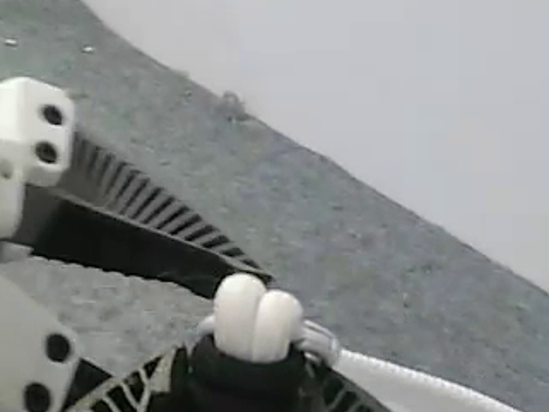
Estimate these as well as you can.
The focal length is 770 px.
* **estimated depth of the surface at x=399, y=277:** 46.8 cm
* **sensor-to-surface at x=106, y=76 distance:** 62.2 cm
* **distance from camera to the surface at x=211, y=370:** 11.3 cm
